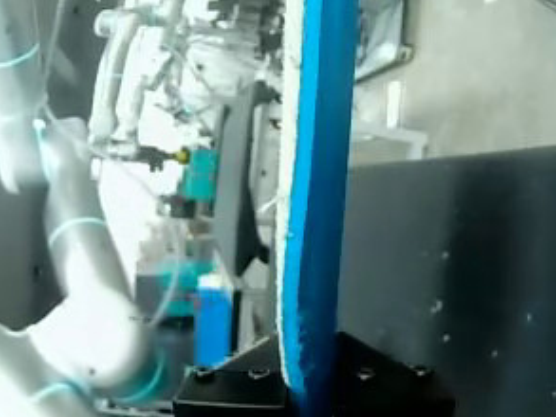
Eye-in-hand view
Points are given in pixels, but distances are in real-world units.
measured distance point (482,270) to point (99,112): 140.7 cm
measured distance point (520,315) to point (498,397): 5.3 cm
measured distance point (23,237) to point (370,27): 501.9 cm
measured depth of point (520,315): 18.8 cm
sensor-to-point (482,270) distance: 22.5 cm
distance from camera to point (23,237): 468.3 cm
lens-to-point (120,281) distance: 38.2 cm
